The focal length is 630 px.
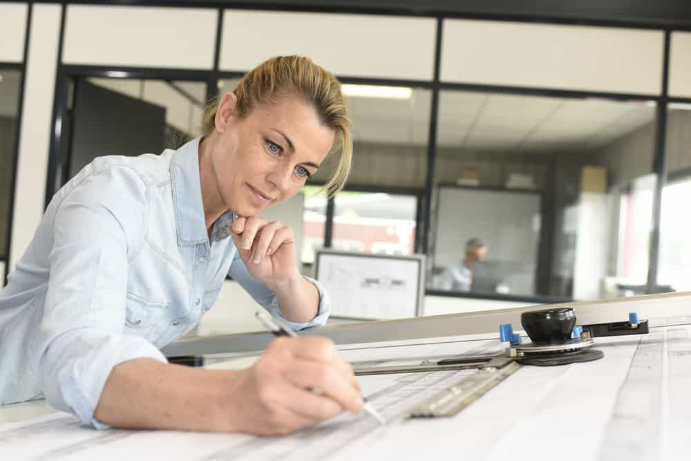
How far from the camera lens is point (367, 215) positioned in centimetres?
434

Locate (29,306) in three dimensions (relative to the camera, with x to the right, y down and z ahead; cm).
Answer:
(-47, 11, 95)

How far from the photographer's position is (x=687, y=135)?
4.08 meters

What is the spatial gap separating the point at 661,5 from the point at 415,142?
5.69 ft

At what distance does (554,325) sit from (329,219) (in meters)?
3.60

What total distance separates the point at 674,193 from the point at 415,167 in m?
1.68

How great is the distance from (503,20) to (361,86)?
993mm

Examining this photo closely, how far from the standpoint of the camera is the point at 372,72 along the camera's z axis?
13.4 feet

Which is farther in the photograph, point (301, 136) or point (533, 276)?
point (533, 276)

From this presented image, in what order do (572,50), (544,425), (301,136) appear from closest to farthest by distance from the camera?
(544,425) → (301,136) → (572,50)

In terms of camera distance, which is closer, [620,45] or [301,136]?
[301,136]

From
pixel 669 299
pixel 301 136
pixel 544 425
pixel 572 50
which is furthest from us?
pixel 572 50

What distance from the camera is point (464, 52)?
13.3 feet

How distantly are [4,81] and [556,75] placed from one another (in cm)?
566

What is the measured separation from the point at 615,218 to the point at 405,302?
1.72 meters

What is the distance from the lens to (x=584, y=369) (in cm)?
67

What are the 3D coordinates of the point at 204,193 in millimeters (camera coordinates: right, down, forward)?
(-248, -65, 1112)

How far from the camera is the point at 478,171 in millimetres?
4445

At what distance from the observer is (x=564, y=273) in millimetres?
4277

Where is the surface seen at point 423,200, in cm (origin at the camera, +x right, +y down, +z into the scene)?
(52, -20, 422)

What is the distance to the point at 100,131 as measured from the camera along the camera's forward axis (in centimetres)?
445

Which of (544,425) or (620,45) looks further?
(620,45)

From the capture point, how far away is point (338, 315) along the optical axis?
3.65 meters
